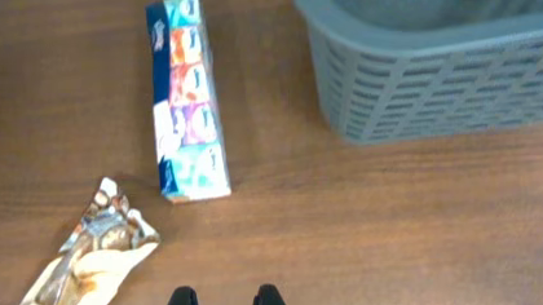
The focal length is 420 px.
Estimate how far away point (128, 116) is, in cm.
56.2
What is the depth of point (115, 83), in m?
0.582
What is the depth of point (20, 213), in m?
0.530
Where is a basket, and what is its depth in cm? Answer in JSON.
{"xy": [484, 26], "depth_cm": 24.0}
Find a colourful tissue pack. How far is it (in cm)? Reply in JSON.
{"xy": [193, 173], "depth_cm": 46.7}
